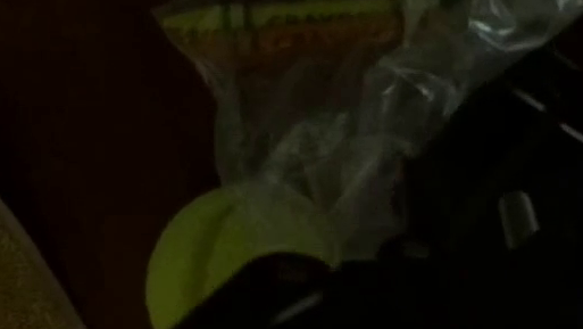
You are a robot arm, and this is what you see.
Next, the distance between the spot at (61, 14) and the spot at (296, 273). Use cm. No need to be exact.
18
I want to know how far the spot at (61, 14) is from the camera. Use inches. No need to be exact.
11
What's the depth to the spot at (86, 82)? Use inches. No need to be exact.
11
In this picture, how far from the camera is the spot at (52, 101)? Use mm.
285
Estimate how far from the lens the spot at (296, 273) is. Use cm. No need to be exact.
12
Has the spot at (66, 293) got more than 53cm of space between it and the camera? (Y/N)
N
